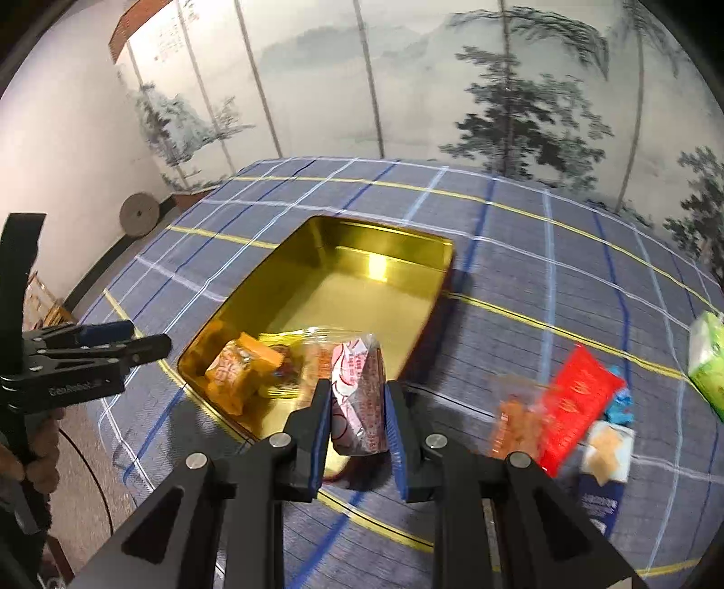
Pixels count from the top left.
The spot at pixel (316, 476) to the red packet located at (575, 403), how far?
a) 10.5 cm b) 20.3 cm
b
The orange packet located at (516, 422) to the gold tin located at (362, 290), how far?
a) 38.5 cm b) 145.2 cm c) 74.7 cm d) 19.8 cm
d
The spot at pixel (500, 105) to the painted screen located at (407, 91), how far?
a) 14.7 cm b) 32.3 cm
b
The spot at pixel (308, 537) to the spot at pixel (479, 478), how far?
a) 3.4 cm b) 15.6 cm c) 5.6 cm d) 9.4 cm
b
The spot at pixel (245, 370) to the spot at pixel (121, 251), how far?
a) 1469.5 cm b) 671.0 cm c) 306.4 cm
c
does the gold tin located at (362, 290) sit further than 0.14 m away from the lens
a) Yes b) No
a
